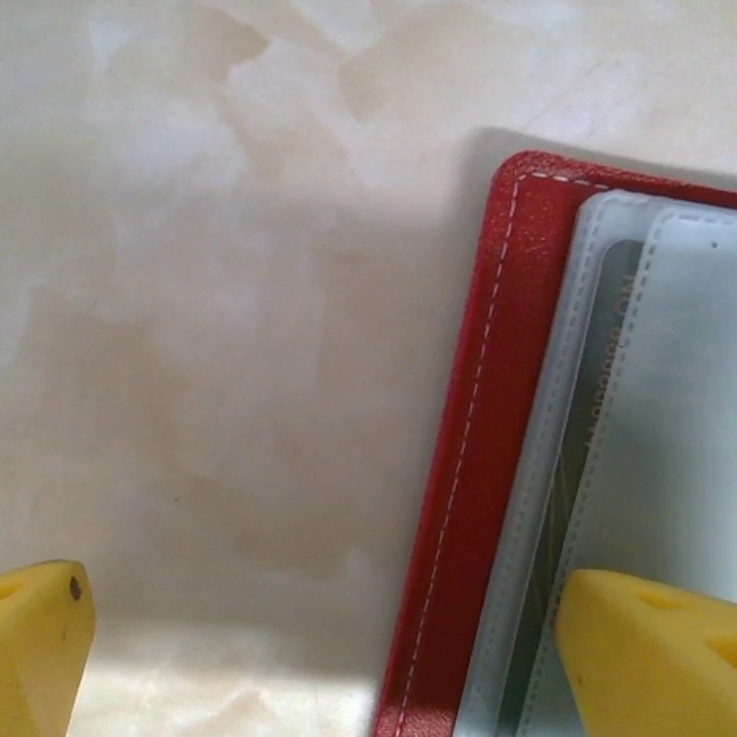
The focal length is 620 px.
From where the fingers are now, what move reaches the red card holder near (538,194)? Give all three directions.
1.2 inches right, 2.2 inches up and 1.0 inches forward.
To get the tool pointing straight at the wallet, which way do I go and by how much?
1.8 inches right and 1.0 inches up.
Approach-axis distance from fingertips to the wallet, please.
0.3 inches.
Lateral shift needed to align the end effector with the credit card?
1.6 inches right.
